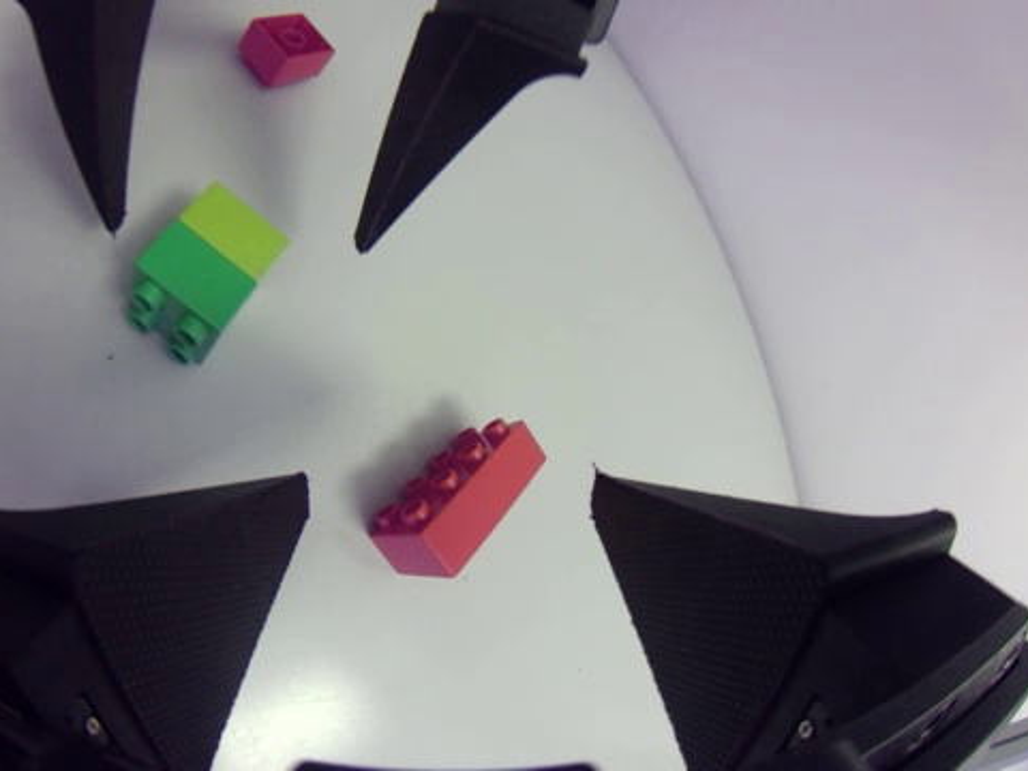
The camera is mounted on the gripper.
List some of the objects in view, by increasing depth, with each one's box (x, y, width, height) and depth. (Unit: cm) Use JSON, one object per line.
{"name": "green toy brick", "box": [126, 221, 131, 143], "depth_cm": 11.3}
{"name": "green toy brick", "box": [180, 182, 107, 99], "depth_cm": 12.4}
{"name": "red toy brick", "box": [371, 420, 175, 156], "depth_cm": 14.5}
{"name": "red toy brick", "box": [238, 13, 96, 75], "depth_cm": 16.9}

